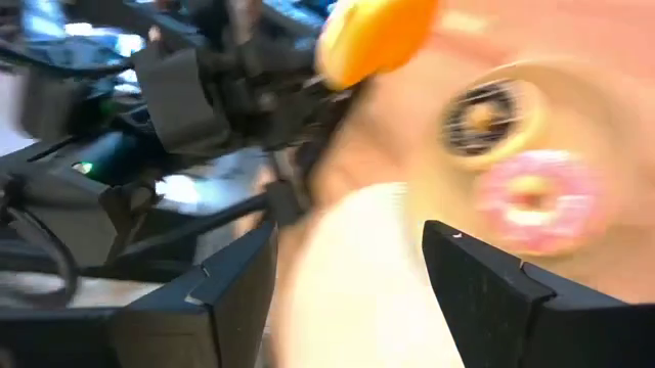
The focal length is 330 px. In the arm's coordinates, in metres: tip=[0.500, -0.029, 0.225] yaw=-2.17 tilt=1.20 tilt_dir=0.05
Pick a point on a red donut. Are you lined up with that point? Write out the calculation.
Red donut: at (539, 197)
Going straight down, the gripper lands at: (628, 295)
Offset right in the image ≈ -0.020 m
Offset up in the image ≈ 0.071 m
Image right, in the arm's axes = (cos(yaw), sin(yaw)) = (cos(-2.17), sin(-2.17)) = (-0.564, -0.826)
Image up, in the arm's axes = (-sin(yaw), cos(yaw)) = (0.826, -0.564)
Move = offset right * image right + offset up * image up = -0.020 * (-0.564, -0.826) + 0.071 * (0.826, -0.564) = (0.070, -0.024) m
Goal = tip + move = (0.500, -0.029) + (0.070, -0.024) = (0.570, -0.053) m
Distance to move = sqrt(0.070^2 + (-0.024)^2) = 0.074 m
Lined up (within 0.02 m)? 0.074 >= 0.02, so no
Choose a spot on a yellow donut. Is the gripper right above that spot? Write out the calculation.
Yellow donut: at (353, 50)
Going straight down, the gripper lands at: (628, 295)
Offset right in the image ≈ -0.028 m
Offset up in the image ≈ 0.129 m
Image right, in the arm's axes = (cos(yaw), sin(yaw)) = (cos(-2.17), sin(-2.17)) = (-0.564, -0.826)
Image up, in the arm's axes = (-sin(yaw), cos(yaw)) = (0.826, -0.564)
Move = offset right * image right + offset up * image up = -0.028 * (-0.564, -0.826) + 0.129 * (0.826, -0.564) = (0.122, -0.050) m
Goal = tip + move = (0.500, -0.029) + (0.122, -0.050) = (0.622, -0.079) m
Distance to move = sqrt(0.122^2 + (-0.050)^2) = 0.132 m
Lined up (within 0.02 m)? 0.132 >= 0.02, so no
